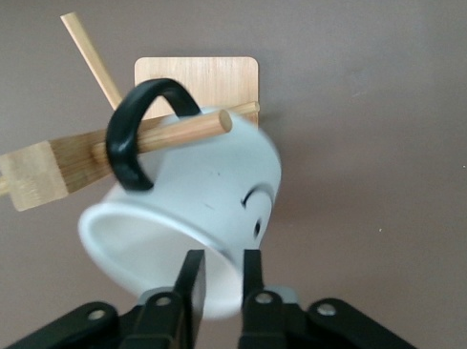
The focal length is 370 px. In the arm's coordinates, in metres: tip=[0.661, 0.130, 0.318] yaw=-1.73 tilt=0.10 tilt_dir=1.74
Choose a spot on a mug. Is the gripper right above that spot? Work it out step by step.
Mug: at (196, 208)
Spot straight below the gripper: (225, 267)
Error right in the image: about -0.014 m
Error up in the image: about 0.024 m
Image right, in the arm's axes = (cos(yaw), sin(yaw)) = (cos(-1.73), sin(-1.73)) = (-0.159, -0.987)
Image up, in the arm's axes = (-sin(yaw), cos(yaw)) = (0.987, -0.159)
Move = error right * image right + error up * image up = -0.014 * (-0.159, -0.987) + 0.024 * (0.987, -0.159) = (0.026, 0.010) m
New position = tip + move = (0.661, 0.130) + (0.026, 0.010) = (0.687, 0.140) m
Length of the move = sqrt(0.026^2 + 0.010^2) = 0.028 m
Lined up (within 0.02 m)? 0.028 >= 0.02, so no
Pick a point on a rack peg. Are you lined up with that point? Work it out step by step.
Rack peg: at (181, 131)
Spot straight below the gripper: (225, 267)
Error right in the image: about -0.016 m
Error up in the image: about 0.063 m
Image right, in the arm's axes = (cos(yaw), sin(yaw)) = (cos(-1.73), sin(-1.73)) = (-0.159, -0.987)
Image up, in the arm's axes = (-sin(yaw), cos(yaw)) = (0.987, -0.159)
Move = error right * image right + error up * image up = -0.016 * (-0.159, -0.987) + 0.063 * (0.987, -0.159) = (0.065, 0.006) m
New position = tip + move = (0.661, 0.130) + (0.065, 0.006) = (0.726, 0.136) m
Length of the move = sqrt(0.065^2 + 0.006^2) = 0.065 m
Lined up (within 0.02 m)? 0.065 >= 0.02, so no
